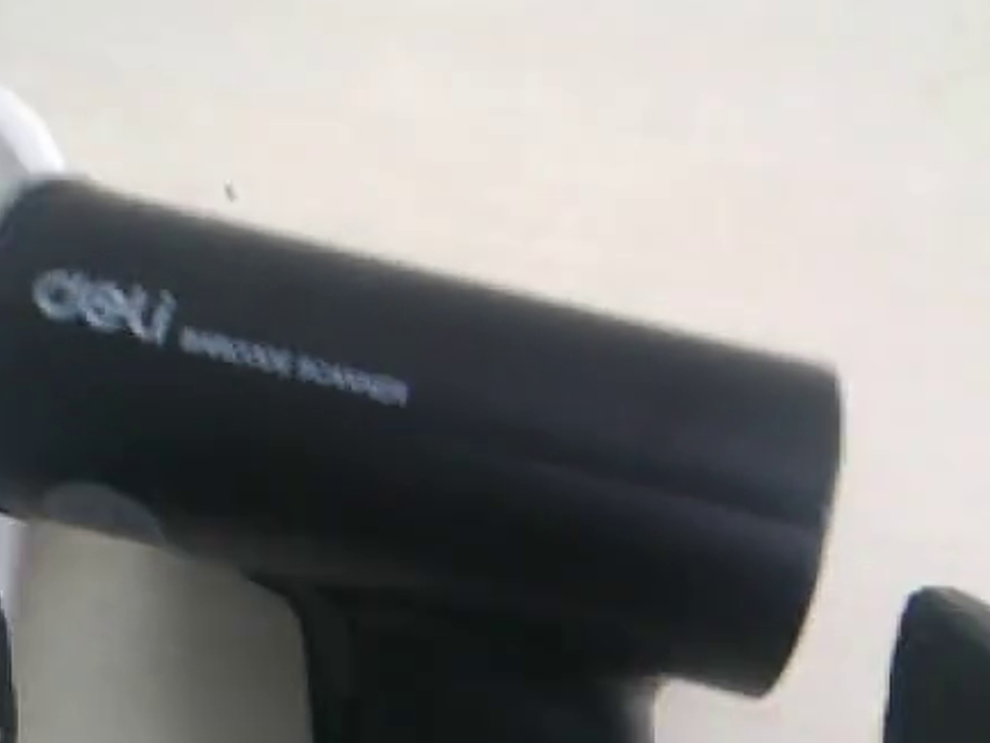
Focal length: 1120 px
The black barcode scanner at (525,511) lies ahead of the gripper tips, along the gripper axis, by 0.9cm.
